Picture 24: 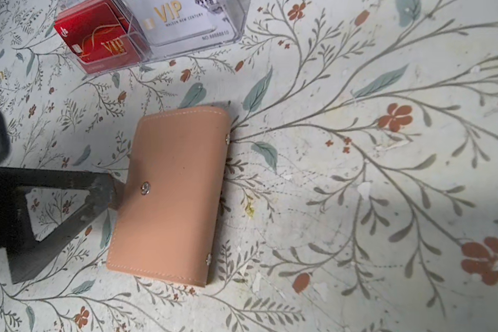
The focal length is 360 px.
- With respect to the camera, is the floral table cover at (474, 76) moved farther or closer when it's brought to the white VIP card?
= farther
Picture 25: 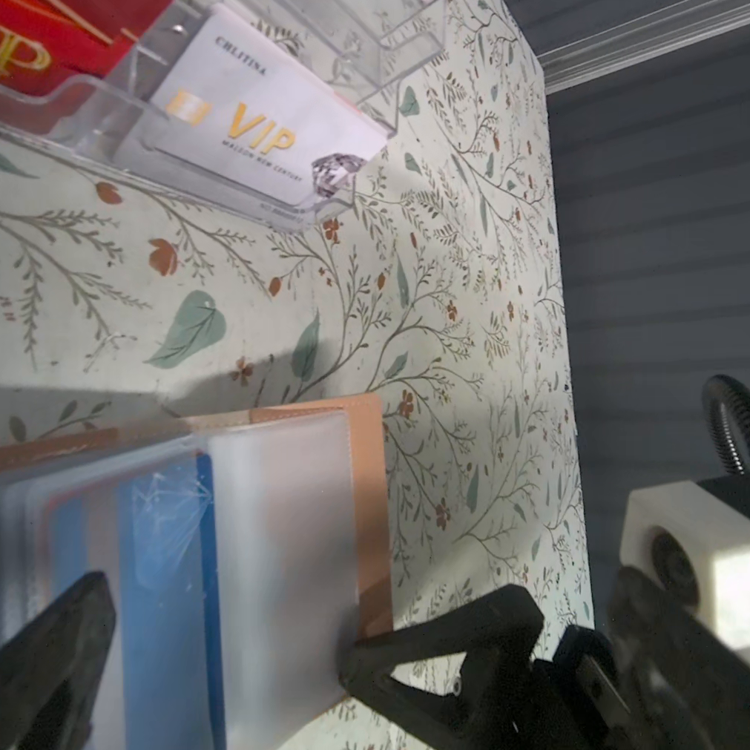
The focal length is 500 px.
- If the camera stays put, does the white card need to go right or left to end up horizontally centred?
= right
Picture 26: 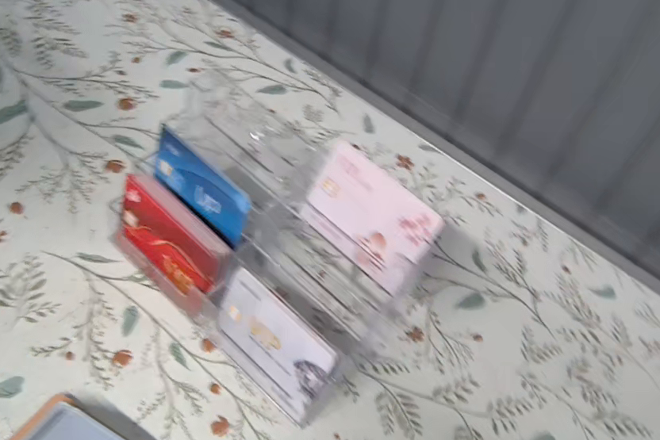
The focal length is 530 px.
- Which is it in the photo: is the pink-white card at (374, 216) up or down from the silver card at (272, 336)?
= up
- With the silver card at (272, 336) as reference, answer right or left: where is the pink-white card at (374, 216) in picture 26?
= right
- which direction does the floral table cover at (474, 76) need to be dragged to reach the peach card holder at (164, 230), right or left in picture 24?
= left
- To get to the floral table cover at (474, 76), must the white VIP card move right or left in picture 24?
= right
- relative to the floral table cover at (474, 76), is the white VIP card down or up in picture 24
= up
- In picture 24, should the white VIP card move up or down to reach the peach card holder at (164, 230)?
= down
